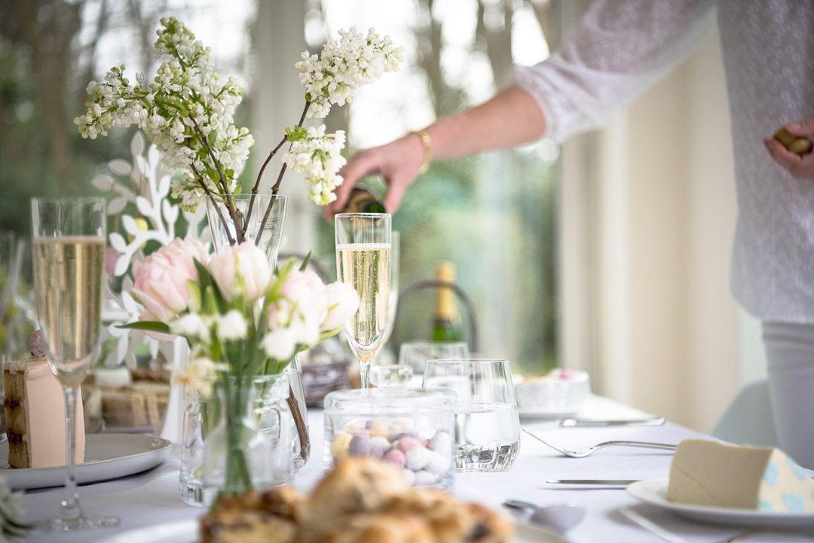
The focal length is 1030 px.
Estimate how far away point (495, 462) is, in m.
0.887
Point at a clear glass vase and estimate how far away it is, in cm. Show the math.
Pixel: (249, 437)
Edge pixels: (233, 494), (268, 376)
Span in the image = sqrt((268 - 233)^2 + (494 - 376)^2) = 123 px
Real span ≈ 8.8 cm
Depth = focal length * real span / span in the image = 1030 * 8.8 / 123 = 73.7 cm
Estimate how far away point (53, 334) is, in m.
0.757
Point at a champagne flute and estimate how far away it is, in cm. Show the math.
Pixel: (70, 317)
Edge pixels: (68, 197), (74, 529)
Span in the image = sqrt((74 - 68)^2 + (529 - 197)^2) = 332 px
Real span ≈ 24.3 cm
Depth = focal length * real span / span in the image = 1030 * 24.3 / 332 = 75.4 cm
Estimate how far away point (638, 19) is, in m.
1.387
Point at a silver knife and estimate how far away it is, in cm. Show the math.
Pixel: (613, 422)
Edge pixels: (559, 422), (663, 422)
Span in the image = 663 - 559 = 104 px
Real span ≈ 11.5 cm
Depth = focal length * real span / span in the image = 1030 * 11.5 / 104 = 113.9 cm
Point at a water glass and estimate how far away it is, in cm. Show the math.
Pixel: (480, 411)
Edge pixels: (462, 359), (500, 471)
Span in the image = sqrt((500 - 462)^2 + (471 - 359)^2) = 118 px
Real span ≈ 10.1 cm
Depth = focal length * real span / span in the image = 1030 * 10.1 / 118 = 88.2 cm
